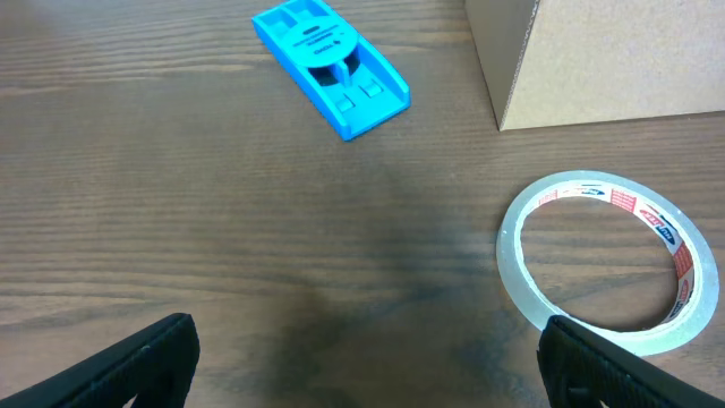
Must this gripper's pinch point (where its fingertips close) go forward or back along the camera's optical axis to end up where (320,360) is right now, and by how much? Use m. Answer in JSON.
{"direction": "forward", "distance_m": 0.078}

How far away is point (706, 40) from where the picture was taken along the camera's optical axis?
0.579 feet

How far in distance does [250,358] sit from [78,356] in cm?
9.1

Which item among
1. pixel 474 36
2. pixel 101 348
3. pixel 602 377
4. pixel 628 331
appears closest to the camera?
pixel 602 377

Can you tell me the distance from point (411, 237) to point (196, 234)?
12.5 cm

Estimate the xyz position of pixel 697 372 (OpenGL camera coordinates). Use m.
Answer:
(0.141, -0.071, -0.155)

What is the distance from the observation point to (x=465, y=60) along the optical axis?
265 mm

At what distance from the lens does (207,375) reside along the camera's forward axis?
0.572 ft

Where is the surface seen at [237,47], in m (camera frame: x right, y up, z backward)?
(-0.105, 0.130, -0.300)

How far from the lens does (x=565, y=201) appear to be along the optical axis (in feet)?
0.658

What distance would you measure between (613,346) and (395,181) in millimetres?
153

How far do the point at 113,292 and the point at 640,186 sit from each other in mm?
288

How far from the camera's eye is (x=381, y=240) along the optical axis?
201mm

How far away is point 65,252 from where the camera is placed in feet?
0.715

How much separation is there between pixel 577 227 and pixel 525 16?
0.357ft

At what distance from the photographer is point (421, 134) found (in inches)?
9.24

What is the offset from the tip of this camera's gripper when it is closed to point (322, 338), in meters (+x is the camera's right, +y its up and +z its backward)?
(-0.020, -0.031, -0.083)

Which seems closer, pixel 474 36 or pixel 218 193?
pixel 218 193

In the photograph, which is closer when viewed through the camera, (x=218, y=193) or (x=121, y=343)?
(x=121, y=343)

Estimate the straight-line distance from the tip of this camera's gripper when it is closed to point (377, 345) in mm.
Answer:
86

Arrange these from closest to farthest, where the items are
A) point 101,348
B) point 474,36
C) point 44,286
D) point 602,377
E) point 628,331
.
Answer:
point 602,377, point 628,331, point 101,348, point 44,286, point 474,36

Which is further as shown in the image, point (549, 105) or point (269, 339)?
point (549, 105)

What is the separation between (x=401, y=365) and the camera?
0.552 feet

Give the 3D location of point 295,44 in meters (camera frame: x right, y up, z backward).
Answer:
(-0.048, 0.110, -0.252)

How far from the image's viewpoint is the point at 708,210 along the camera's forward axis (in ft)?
0.624

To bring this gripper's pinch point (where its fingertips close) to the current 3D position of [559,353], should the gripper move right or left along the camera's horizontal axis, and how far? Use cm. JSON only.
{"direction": "right", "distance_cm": 4.8}

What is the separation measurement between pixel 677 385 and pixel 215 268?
19.6 centimetres
